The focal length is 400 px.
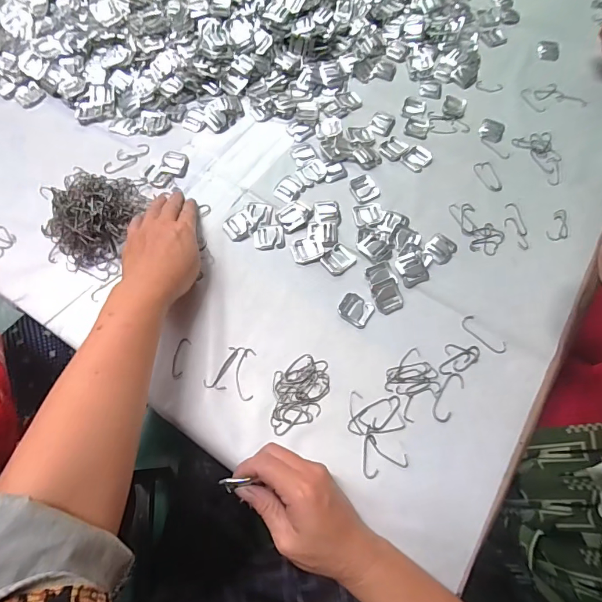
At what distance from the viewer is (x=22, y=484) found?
23.9cm

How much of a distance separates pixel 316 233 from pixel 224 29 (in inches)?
13.49

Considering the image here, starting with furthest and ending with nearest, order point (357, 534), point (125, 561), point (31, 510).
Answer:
point (357, 534) > point (125, 561) > point (31, 510)

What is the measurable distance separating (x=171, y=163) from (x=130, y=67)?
175 mm

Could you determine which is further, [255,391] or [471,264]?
[471,264]

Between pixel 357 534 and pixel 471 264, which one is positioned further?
pixel 471 264

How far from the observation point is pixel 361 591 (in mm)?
299

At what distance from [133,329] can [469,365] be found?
0.323m

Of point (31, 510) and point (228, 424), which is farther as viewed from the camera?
point (228, 424)

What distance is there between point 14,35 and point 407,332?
69.3 centimetres

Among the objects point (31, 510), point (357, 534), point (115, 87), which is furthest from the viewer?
point (115, 87)

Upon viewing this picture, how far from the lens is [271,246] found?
463mm

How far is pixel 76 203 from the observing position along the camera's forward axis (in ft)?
1.425

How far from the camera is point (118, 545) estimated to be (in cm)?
25.1

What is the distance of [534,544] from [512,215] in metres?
0.367

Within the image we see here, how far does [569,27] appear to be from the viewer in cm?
63.9

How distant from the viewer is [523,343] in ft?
1.377

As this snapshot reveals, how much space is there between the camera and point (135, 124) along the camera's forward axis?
533 mm

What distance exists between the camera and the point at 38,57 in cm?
55.8

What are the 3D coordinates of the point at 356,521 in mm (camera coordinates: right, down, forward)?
(44, 176, 322)

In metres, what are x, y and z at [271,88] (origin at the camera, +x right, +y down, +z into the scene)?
(-0.042, -0.299, 0.565)

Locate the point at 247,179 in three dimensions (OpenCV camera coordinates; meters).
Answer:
(-0.067, -0.152, 0.503)

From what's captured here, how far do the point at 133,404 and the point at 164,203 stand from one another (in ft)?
0.805
